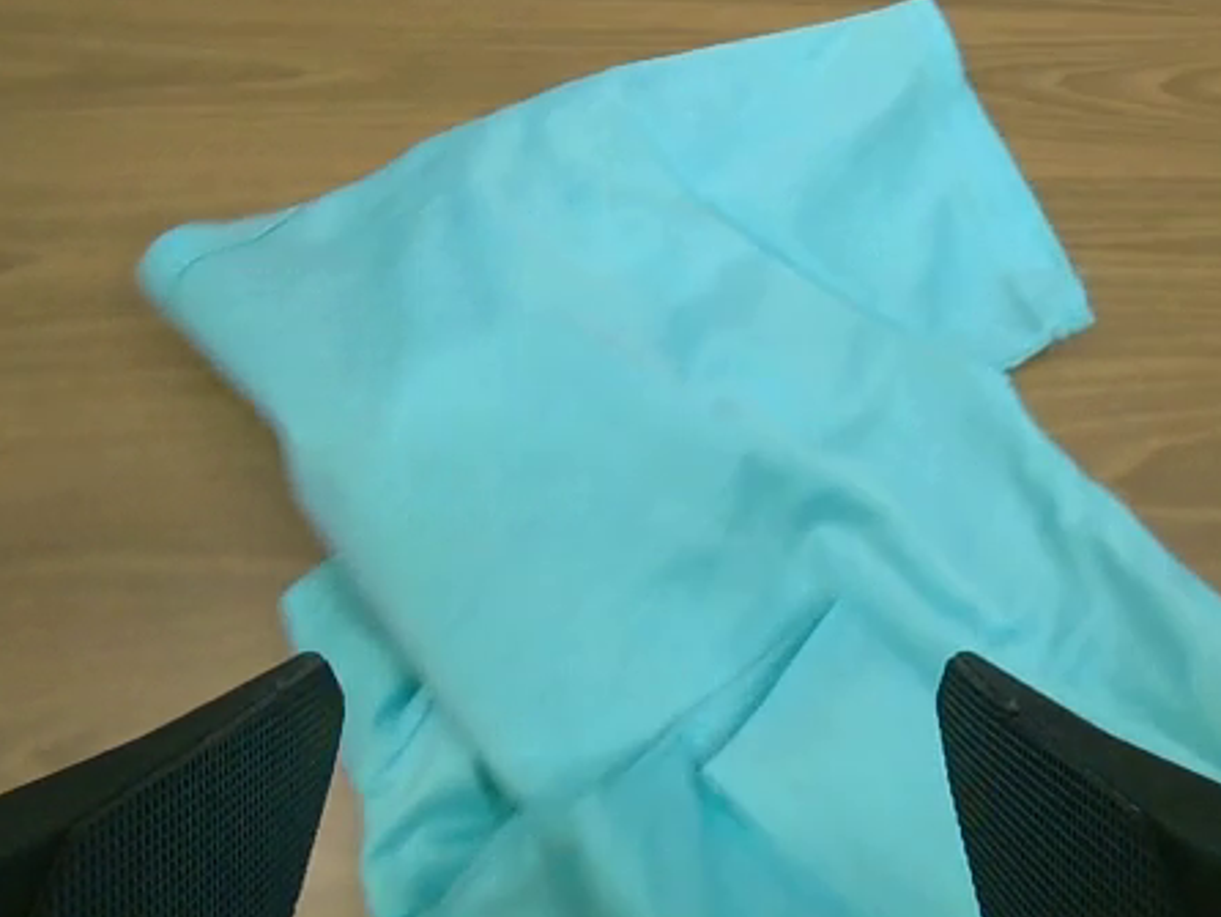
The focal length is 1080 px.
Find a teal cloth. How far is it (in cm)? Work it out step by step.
Location: (674, 469)
Endpoints: (361, 868), (1033, 425)
Span in the image = √((1033 - 361)² + (868 - 425)²) = 805 px
Real span ≈ 26.1 cm
Depth = focal length × real span / span in the image = 1080 × 26.1 / 805 = 35.0 cm
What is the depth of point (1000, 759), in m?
0.124
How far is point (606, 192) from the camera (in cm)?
36.9
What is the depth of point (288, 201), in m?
0.369
